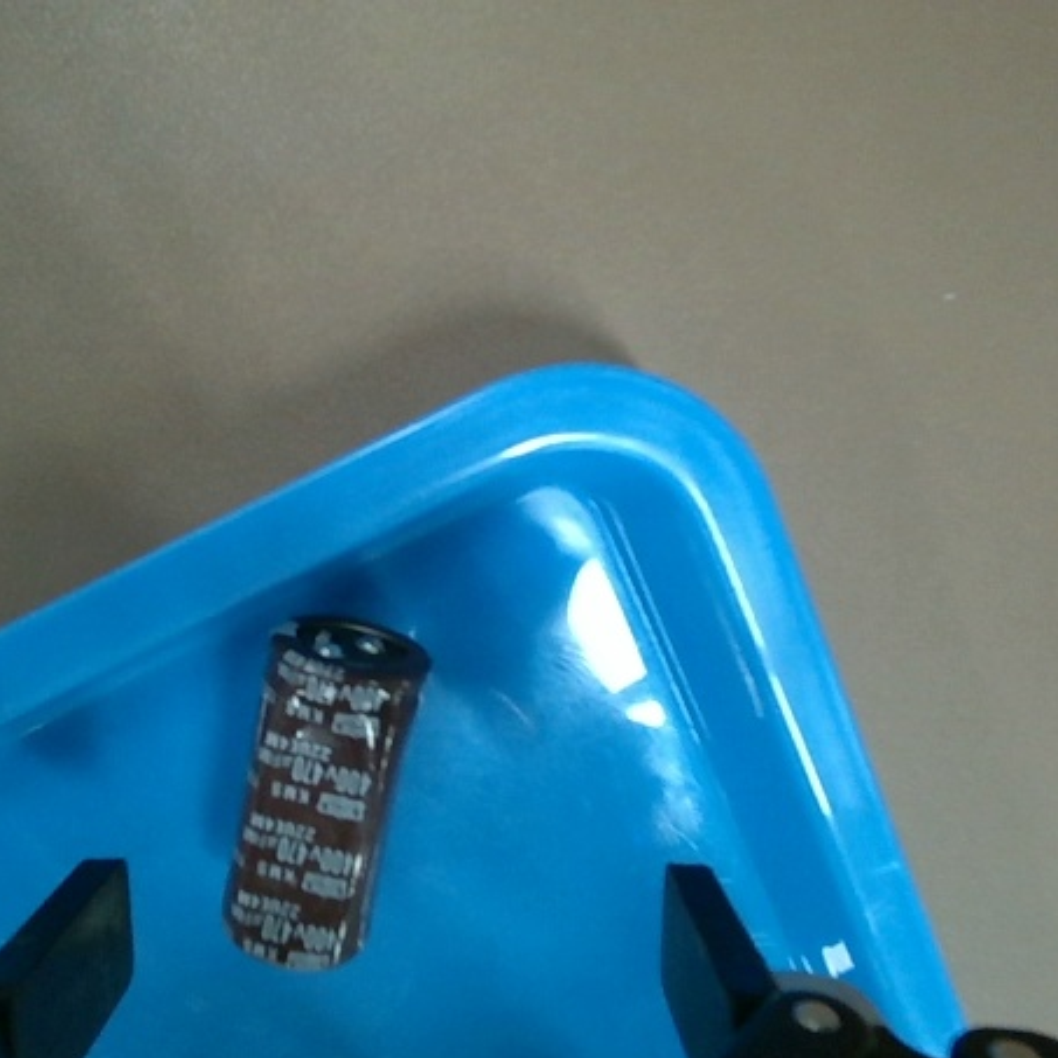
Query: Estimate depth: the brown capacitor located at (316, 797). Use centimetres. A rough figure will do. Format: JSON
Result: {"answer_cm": 16}
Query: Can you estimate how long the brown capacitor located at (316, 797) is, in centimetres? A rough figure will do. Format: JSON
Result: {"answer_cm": 7}
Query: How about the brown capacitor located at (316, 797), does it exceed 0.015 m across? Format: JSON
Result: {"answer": true}
